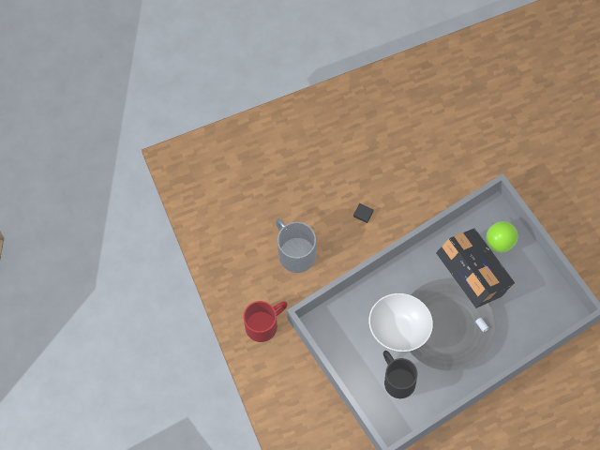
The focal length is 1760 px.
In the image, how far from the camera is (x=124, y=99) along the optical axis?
494.9 cm

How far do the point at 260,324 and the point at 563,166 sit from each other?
816 mm

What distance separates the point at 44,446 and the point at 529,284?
4.567 ft

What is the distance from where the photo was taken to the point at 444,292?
13.331 feet

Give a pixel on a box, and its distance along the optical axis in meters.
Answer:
(474, 267), 3.995 meters

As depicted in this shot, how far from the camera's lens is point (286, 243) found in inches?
162.22

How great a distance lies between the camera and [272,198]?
13.657 ft

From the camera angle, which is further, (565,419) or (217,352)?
(217,352)

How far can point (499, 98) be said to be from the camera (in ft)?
13.90

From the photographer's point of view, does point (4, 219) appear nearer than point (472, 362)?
No

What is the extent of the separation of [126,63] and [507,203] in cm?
135.6

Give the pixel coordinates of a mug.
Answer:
[295, 246]

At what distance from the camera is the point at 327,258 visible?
13.487ft

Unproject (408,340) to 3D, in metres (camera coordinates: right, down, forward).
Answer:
(0.246, 0.263, 4.000)

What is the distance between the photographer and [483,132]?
4.21 metres

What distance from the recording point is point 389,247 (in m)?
4.04

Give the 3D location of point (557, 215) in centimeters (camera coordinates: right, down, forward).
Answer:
(60.5, -2.3, 413.7)

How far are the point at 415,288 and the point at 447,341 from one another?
5.80 inches
